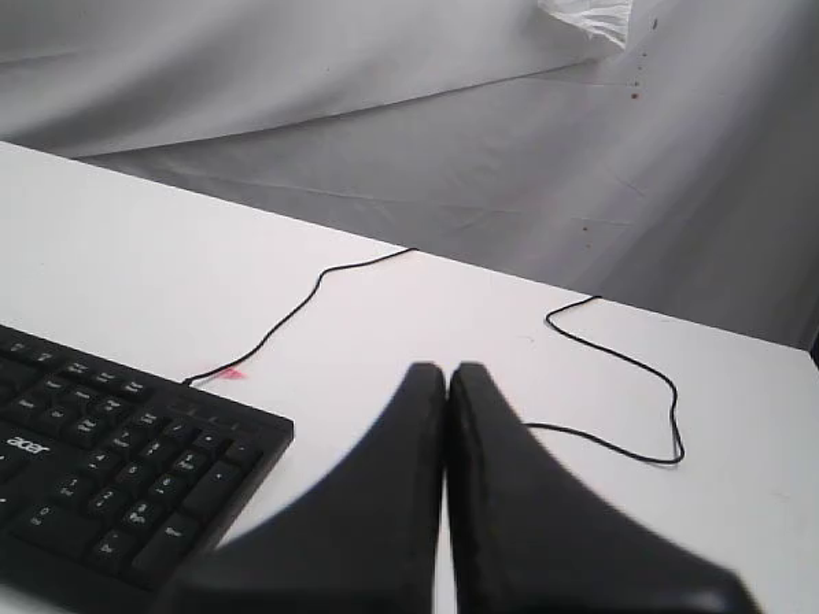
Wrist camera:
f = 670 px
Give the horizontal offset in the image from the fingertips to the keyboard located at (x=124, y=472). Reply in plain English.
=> The lateral offset of the keyboard located at (x=124, y=472) from the gripper fingertips is 15.7 centimeters left.
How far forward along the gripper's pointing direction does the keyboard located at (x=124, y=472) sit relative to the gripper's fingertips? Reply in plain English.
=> The gripper's remaining advance to be level with the keyboard located at (x=124, y=472) is 18.4 centimeters.
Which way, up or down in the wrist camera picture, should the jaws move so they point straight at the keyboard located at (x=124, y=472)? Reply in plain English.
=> In the wrist camera image, pointing straight at the keyboard located at (x=124, y=472) requires the gripper to move down.
